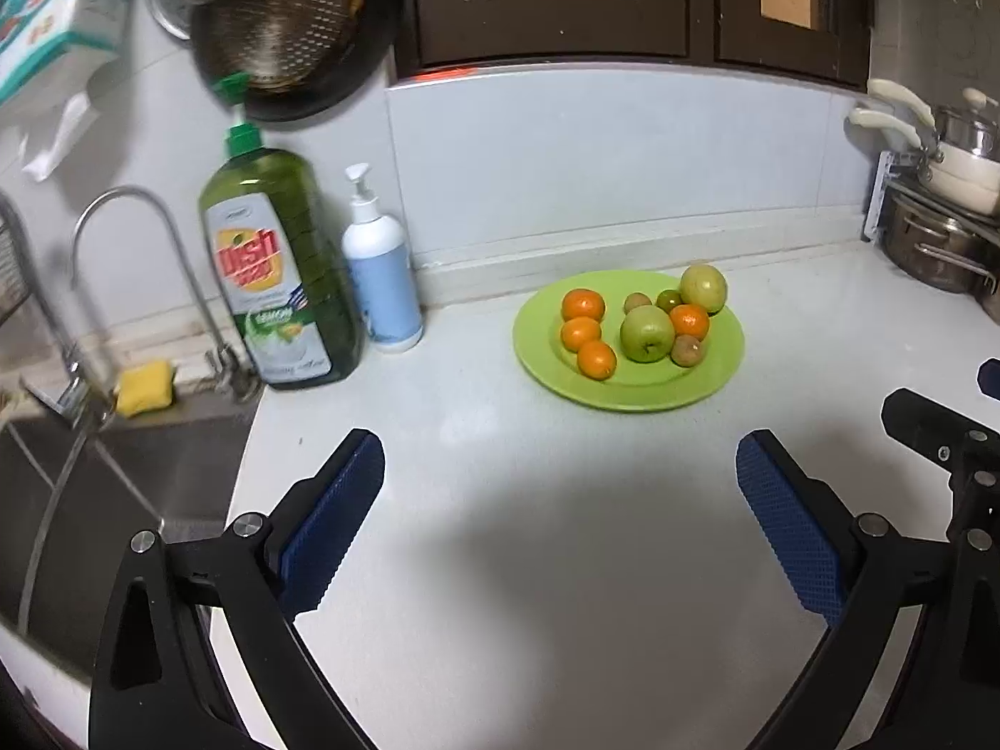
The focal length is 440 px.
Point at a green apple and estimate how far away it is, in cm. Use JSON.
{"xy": [646, 329], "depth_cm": 37.5}
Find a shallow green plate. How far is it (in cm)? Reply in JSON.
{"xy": [638, 386], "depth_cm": 36.1}
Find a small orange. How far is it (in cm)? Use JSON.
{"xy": [594, 358], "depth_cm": 36.9}
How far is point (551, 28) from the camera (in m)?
0.440
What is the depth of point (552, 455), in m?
0.318
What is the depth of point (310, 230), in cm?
32.3
